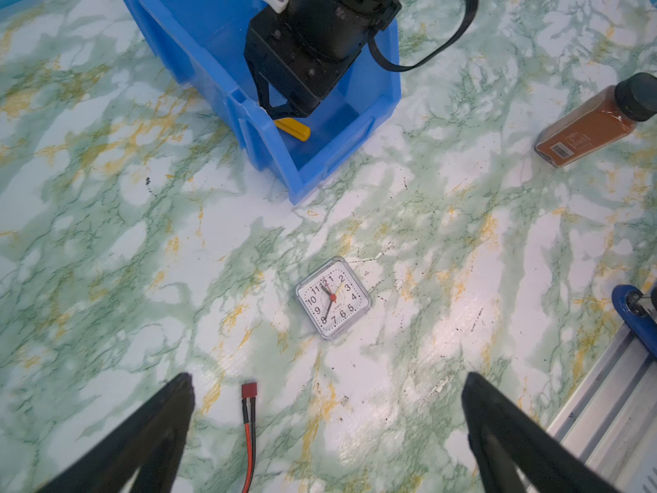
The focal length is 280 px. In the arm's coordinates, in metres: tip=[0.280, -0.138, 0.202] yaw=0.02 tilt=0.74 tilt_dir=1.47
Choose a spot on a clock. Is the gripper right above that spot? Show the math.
Clock: at (335, 300)
Where the gripper would land: (299, 338)
Gap right in the image ≈ 0.034 m
Gap up in the image ≈ 0.034 m
Image right, in the arm's axes = (cos(yaw), sin(yaw)) = (cos(0.02), sin(0.02)) = (1.000, 0.020)
Image up, in the arm's axes = (-sin(yaw), cos(yaw)) = (-0.020, 1.000)
Move = gap right · image right + gap up · image up = 0.034 · (1.000, 0.020) + 0.034 · (-0.020, 1.000) = (0.033, 0.035) m
New position = tip + move = (0.280, -0.138) + (0.033, 0.035) = (0.313, -0.103) m
Length of the move = √(0.033² + 0.035²) = 0.048 m
Lined up (within 0.02 m)? 0.048 ≥ 0.02, so no
